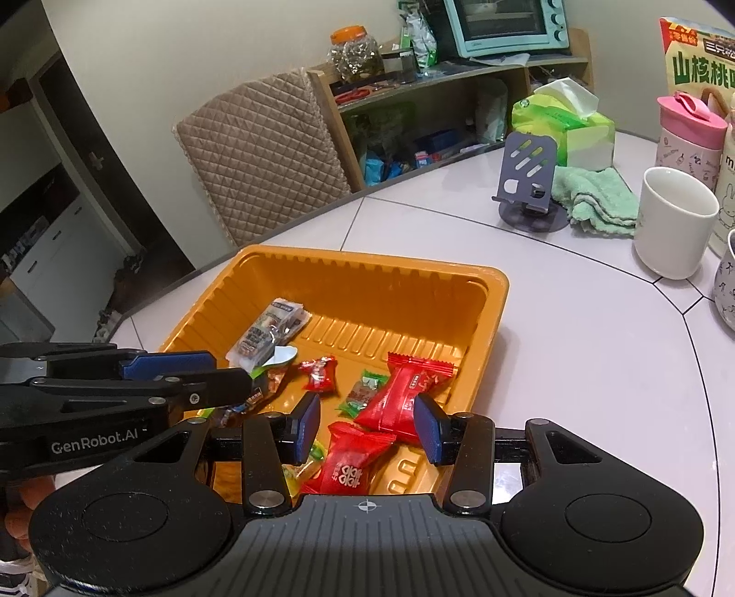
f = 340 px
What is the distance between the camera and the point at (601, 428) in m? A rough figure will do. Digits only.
0.19
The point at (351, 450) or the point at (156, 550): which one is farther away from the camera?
point at (351, 450)
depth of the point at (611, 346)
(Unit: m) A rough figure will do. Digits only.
0.22
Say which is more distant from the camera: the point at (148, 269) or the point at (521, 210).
point at (148, 269)
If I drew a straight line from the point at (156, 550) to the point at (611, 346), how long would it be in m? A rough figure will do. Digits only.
0.30
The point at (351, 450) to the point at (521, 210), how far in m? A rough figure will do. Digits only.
0.32
